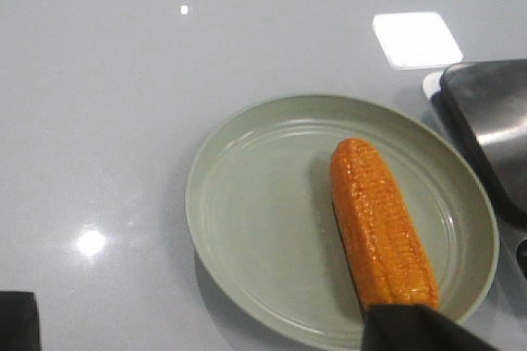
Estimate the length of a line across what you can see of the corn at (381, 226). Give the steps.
Actual span ≈ 4.0 cm
Opposite edges: (343, 239), (409, 218)
Span in pixels = √((409 - 343)² + (239 - 218)²) = 69 px
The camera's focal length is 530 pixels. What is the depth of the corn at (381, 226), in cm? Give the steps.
Distance from the camera = focal length · actual span / span in pixels = 530 · 4.0 / 69 = 30.7 cm
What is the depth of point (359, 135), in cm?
39.9
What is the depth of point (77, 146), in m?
0.388
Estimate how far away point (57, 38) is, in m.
0.450
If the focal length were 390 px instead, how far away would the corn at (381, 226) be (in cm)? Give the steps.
Distance from the camera = focal length · actual span / span in pixels = 390 · 4.0 / 69 = 22.6 cm
